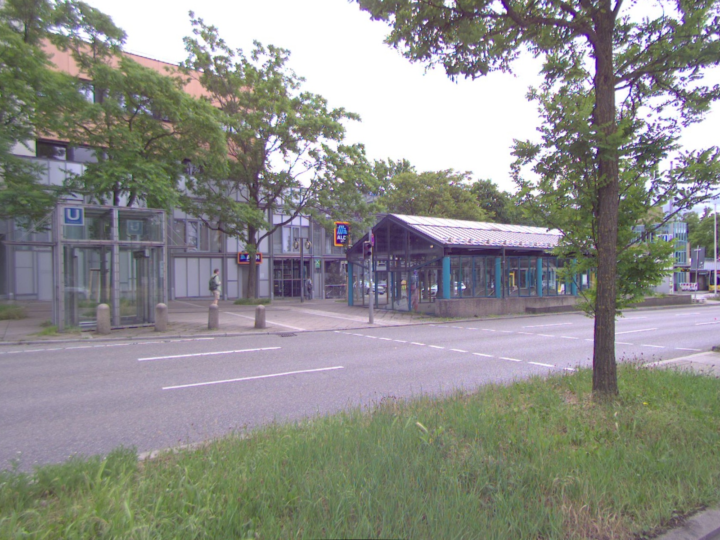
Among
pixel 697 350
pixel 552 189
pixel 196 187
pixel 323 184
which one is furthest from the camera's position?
pixel 323 184

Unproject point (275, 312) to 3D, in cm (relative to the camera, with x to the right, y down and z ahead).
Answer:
(-348, 170, 1826)

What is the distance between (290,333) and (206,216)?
61.7 ft

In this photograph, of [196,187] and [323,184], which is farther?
[323,184]

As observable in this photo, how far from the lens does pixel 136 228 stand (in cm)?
1589

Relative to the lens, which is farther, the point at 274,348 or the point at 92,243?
the point at 92,243

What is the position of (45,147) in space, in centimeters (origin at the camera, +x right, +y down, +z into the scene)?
(-2063, -772, 2919)

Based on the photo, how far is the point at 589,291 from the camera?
4.68 meters

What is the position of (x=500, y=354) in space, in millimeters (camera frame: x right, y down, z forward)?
(2712, 1571, 8511)

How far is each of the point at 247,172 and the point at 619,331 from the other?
20239 mm

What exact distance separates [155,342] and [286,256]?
86.3 ft

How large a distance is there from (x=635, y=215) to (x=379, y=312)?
14.6 meters

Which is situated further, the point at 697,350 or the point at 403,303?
the point at 403,303

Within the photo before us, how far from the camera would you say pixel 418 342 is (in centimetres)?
1051

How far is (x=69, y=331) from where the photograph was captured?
463 inches

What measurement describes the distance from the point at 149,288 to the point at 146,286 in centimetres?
99

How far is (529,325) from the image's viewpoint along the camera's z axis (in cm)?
1453

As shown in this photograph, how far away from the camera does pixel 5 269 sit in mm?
22888

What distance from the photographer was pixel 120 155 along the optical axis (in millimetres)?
15067

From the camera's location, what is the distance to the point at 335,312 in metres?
18.8

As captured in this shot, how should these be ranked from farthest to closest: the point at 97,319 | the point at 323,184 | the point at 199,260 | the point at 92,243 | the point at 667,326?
the point at 199,260
the point at 323,184
the point at 92,243
the point at 667,326
the point at 97,319

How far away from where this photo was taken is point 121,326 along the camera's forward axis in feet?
42.2

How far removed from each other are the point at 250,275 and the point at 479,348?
18714 millimetres
